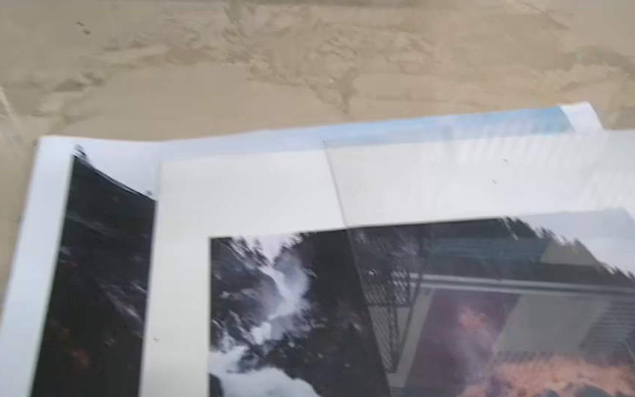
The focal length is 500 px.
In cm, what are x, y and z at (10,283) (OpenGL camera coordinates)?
(-13.1, -3.4, -20.2)

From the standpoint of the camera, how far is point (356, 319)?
20.2 centimetres

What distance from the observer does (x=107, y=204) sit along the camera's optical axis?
0.763 ft

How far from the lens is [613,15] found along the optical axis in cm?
37.2

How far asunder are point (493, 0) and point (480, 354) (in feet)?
0.907

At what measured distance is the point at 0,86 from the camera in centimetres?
29.9

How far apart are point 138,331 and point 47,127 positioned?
145 millimetres

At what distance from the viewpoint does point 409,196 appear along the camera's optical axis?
9.72 inches

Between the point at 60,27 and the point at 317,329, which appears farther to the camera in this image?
the point at 60,27

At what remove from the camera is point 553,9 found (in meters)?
0.376

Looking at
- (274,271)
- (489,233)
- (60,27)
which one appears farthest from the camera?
(60,27)

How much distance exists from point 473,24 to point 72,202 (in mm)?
282

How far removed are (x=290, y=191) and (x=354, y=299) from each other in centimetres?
6.4

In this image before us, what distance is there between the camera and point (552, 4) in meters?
0.380

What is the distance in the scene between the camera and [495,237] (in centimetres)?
23.3

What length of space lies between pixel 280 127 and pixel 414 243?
103 millimetres

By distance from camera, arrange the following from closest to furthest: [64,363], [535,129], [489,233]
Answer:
[64,363] → [489,233] → [535,129]

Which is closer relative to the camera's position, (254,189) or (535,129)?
(254,189)

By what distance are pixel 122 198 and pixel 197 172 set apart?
0.126 ft

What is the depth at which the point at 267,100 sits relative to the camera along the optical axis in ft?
0.980

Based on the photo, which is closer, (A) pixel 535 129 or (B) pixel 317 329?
(B) pixel 317 329

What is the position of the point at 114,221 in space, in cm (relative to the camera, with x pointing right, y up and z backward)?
(-9.5, -1.1, -22.6)

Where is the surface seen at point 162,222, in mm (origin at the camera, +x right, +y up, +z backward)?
(-73, -11, -228)
